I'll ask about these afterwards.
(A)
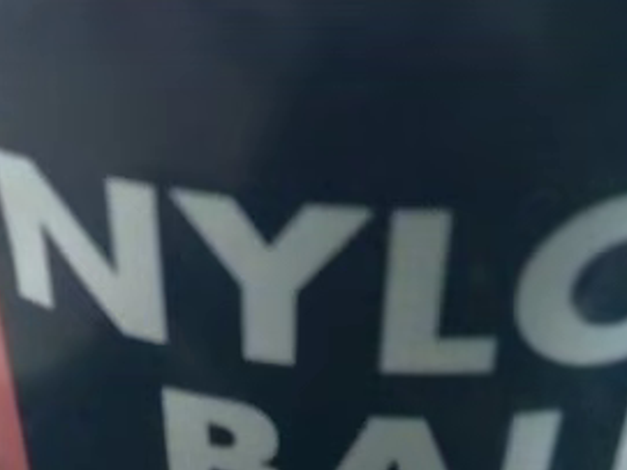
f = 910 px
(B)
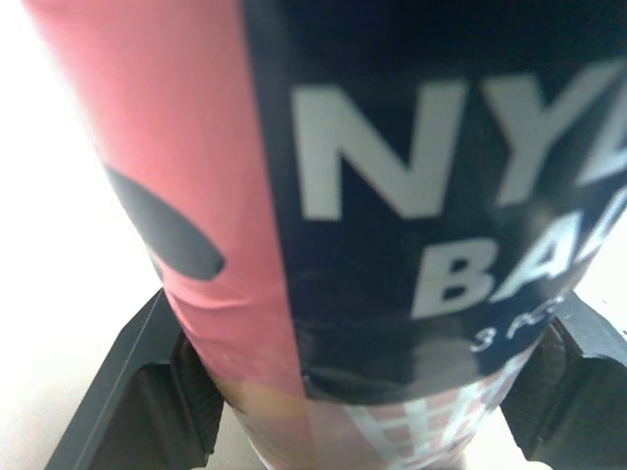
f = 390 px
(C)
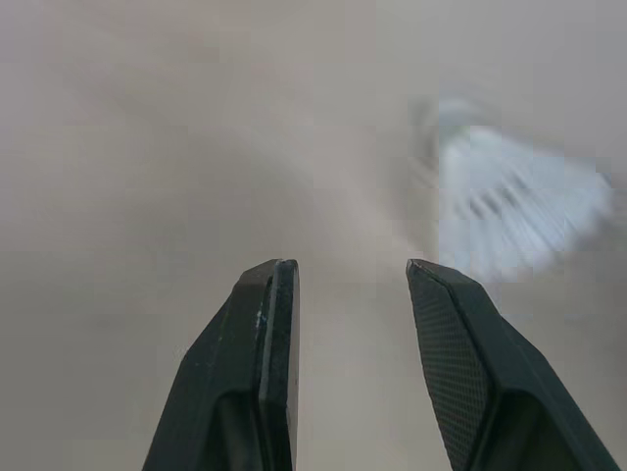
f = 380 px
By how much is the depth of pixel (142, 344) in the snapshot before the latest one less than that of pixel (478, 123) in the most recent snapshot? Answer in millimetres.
118 mm.

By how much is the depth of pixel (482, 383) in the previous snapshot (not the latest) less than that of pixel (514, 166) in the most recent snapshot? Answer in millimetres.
113 mm.

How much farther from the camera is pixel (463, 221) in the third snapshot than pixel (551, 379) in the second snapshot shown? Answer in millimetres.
91 mm.

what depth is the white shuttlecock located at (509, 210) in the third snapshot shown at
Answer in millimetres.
Approximately 159 mm.

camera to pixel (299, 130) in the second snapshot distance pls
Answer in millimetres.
Approximately 42 mm.

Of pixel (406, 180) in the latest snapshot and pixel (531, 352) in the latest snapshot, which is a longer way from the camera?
Pixel (406, 180) in the latest snapshot.

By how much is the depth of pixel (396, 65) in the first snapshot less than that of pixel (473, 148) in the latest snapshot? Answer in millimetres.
129 mm.

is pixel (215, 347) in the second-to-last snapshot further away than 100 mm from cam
No.

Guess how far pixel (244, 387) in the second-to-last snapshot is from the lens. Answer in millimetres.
Approximately 59 mm.

